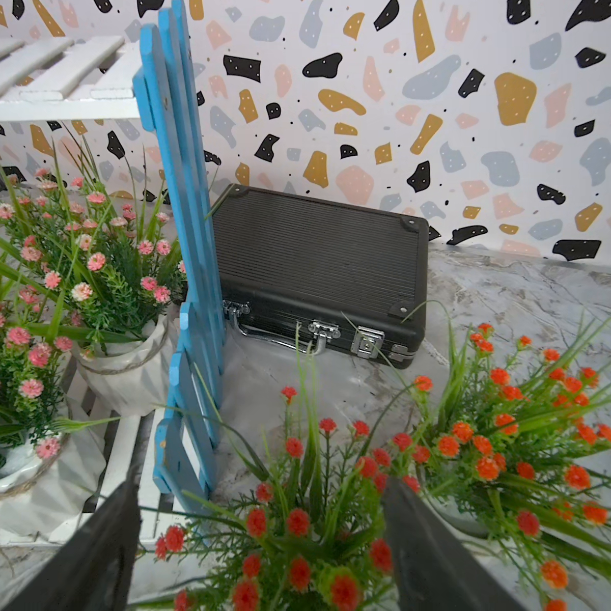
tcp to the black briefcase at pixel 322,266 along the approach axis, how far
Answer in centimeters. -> ~31.4 centimeters
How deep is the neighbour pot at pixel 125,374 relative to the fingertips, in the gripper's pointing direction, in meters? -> ~0.165 meters
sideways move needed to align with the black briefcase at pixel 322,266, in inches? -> 2.6 inches right
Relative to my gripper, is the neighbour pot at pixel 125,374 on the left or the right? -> left
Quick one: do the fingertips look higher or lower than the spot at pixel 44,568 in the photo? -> higher
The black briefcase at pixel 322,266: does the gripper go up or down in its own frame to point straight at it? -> down
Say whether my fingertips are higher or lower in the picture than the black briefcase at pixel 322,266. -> lower
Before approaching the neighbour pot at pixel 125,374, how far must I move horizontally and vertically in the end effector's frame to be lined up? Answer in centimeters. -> 11.5 centimeters left, then 8.8 centimeters down
